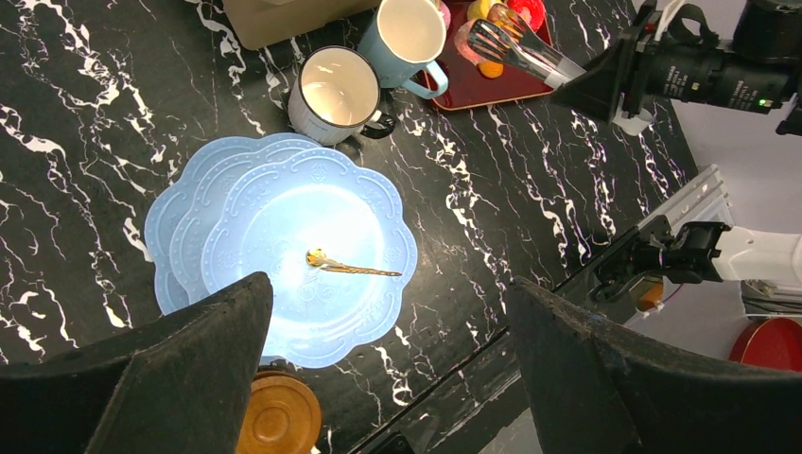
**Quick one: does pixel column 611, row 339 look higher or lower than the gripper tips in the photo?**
lower

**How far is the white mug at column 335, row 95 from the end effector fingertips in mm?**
326 mm

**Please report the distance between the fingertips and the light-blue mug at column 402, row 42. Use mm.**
371 mm

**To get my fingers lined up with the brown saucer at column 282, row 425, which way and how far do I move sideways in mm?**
122 mm to the left

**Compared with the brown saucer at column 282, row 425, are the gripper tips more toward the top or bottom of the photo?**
top

